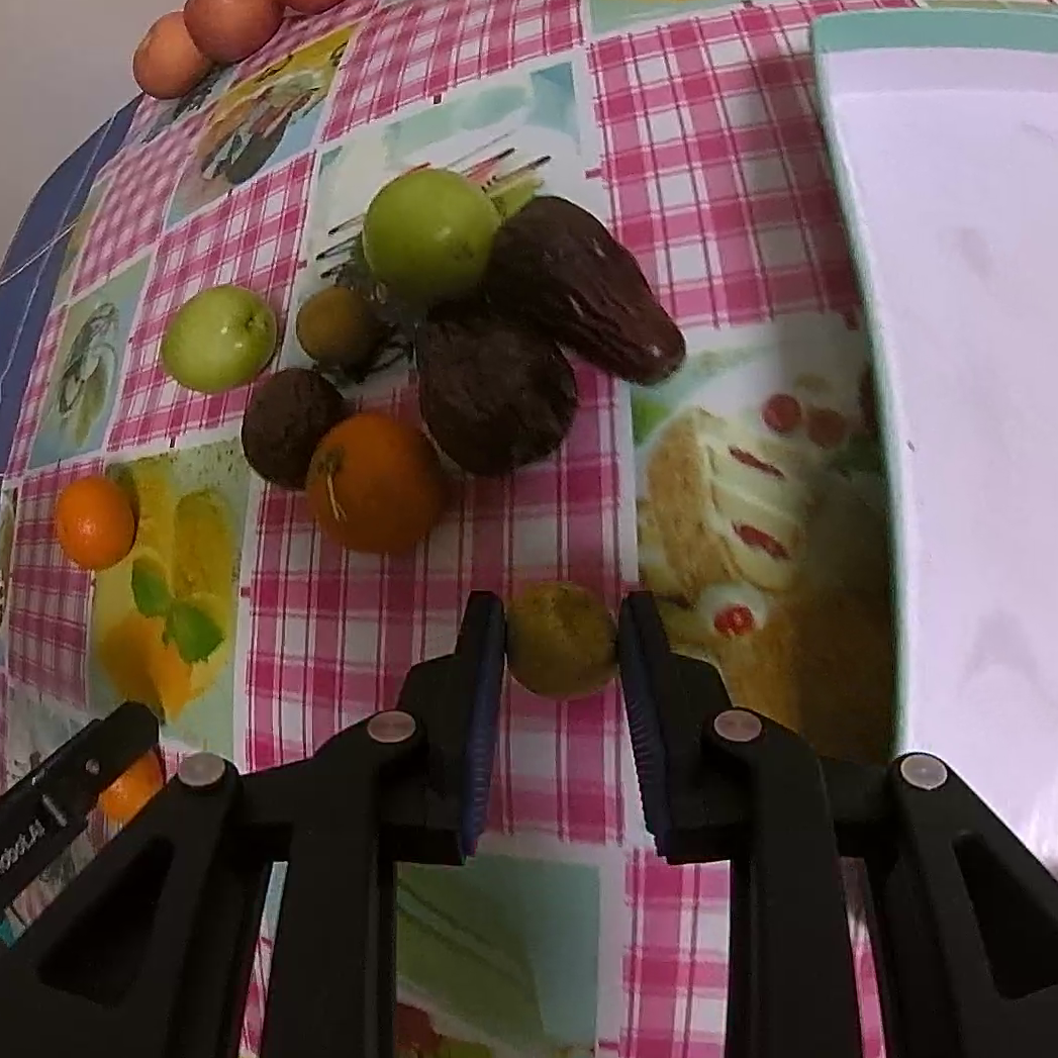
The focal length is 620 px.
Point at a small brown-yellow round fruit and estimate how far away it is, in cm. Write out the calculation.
Location: (559, 624)
Edges: (562, 581), (562, 698)
Apparent size = 698 − 581 = 117 px
True size ≈ 2.3 cm
Distance from the camera = focal length × true size ÷ apparent size = 620 × 2.3 ÷ 117 = 12.2 cm
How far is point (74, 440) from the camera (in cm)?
26.2
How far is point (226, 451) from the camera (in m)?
0.206
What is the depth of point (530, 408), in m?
0.133
